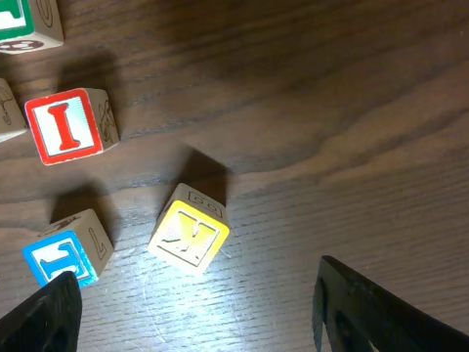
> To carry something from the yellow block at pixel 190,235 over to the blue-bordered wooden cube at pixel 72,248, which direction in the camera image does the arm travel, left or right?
Left.
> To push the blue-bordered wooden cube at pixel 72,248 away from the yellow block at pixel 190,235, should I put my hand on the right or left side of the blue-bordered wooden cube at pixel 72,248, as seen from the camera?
Right.
